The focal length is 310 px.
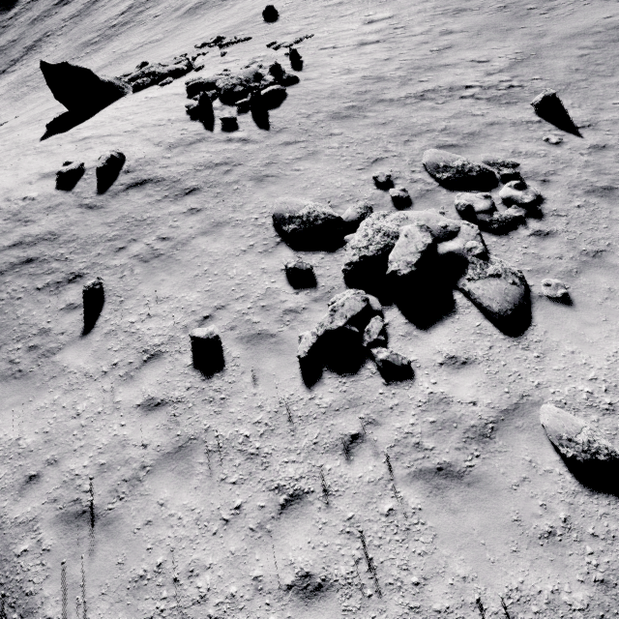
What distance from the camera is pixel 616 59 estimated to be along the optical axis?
1105 cm

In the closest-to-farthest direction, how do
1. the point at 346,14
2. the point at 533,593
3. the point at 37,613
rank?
the point at 533,593, the point at 37,613, the point at 346,14

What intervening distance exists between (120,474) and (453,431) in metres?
5.84

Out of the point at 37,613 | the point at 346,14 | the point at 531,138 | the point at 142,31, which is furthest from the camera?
the point at 142,31

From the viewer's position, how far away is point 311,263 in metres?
7.64

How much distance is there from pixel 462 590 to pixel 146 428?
563 centimetres

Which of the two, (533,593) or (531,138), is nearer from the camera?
(533,593)

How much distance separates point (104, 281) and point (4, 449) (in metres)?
4.19

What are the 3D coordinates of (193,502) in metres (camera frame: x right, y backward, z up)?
(-1.91, -5.11, -3.18)

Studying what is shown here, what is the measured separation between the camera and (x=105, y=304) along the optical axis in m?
7.93

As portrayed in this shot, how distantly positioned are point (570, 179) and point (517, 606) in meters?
9.58

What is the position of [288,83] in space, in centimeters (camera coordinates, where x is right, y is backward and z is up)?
(-93, -1389, 1014)

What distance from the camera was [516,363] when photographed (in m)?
5.72

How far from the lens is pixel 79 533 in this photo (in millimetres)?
5082

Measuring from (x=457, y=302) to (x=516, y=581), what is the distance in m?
4.54

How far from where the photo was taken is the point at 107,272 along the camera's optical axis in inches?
336

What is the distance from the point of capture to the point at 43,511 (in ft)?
17.5

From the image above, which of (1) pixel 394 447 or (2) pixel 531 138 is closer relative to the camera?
(1) pixel 394 447

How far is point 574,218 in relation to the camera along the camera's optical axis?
761 centimetres

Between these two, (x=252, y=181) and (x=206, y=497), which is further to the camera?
(x=252, y=181)

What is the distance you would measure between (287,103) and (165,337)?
36.1 feet

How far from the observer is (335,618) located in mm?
4109

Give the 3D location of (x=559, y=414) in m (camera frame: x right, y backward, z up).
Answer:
(4.06, -5.03, -1.71)
